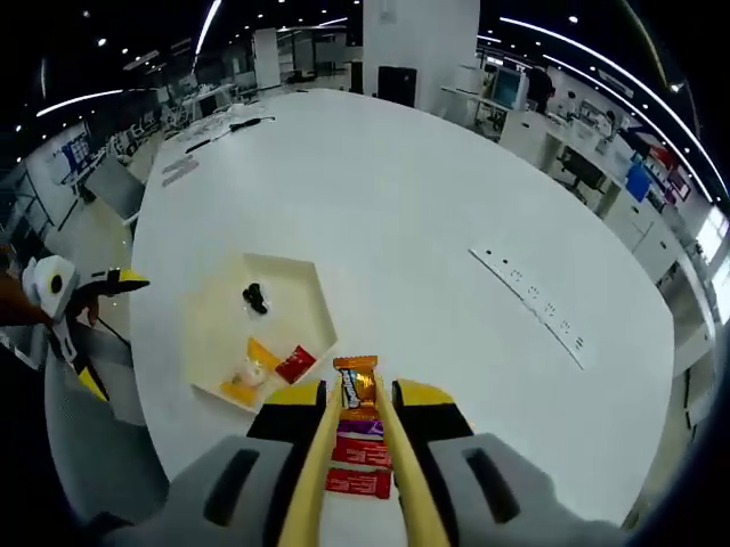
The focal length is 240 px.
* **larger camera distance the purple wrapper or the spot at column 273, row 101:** The spot at column 273, row 101
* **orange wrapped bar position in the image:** column 355, row 383
